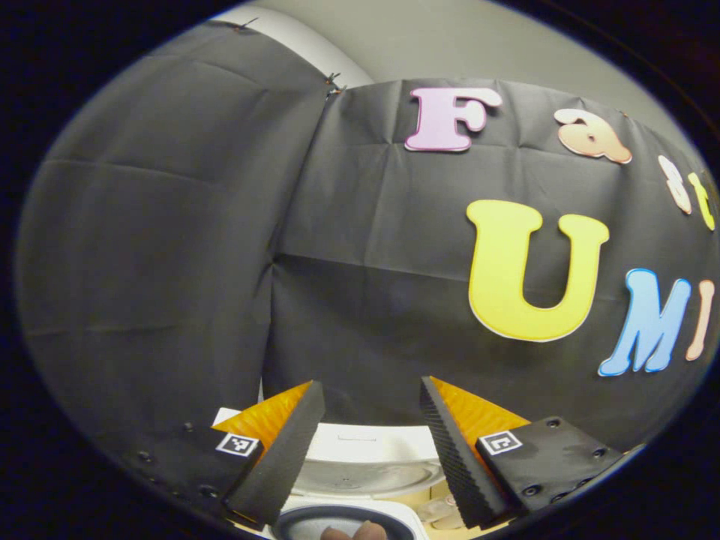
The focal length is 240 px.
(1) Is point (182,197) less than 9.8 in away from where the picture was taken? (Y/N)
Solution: N
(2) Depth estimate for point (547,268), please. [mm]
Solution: 412 mm
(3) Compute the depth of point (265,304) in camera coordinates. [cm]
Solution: 69.1 cm
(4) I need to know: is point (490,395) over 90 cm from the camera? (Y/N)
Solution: N
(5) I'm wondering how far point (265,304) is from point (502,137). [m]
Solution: 0.907 m
